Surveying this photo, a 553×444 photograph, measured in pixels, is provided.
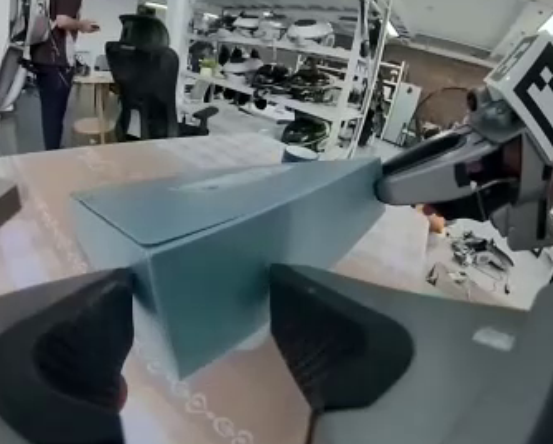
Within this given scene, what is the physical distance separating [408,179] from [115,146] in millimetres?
620

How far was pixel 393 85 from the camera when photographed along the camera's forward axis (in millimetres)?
5512

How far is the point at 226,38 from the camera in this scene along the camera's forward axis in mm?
1801

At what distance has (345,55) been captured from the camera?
4.543 feet

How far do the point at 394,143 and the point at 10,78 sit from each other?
7.108 metres

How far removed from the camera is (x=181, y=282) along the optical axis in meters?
0.080

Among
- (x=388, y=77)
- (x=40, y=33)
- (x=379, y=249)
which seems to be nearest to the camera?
(x=379, y=249)

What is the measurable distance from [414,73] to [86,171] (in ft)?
23.175

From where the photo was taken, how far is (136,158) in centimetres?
50.7

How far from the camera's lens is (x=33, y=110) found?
80.51 inches

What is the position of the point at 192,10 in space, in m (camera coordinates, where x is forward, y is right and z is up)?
(1.999, -0.818, 2.319)

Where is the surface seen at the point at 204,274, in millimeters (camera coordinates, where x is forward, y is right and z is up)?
(86, -24, -19)

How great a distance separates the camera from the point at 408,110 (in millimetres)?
5563

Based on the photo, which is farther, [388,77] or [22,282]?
[388,77]

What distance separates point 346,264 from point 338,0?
6.364 feet

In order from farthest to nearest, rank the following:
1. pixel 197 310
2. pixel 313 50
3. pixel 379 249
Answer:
pixel 313 50 > pixel 379 249 > pixel 197 310

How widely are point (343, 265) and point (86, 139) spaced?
8.145 ft

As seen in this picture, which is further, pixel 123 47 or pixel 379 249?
pixel 123 47

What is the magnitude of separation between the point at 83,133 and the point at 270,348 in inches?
81.07

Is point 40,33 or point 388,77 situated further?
point 388,77

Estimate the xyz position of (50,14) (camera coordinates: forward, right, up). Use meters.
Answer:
(0.675, -1.216, 1.099)

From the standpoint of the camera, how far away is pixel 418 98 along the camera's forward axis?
17.478 ft

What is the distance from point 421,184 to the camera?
18.2cm
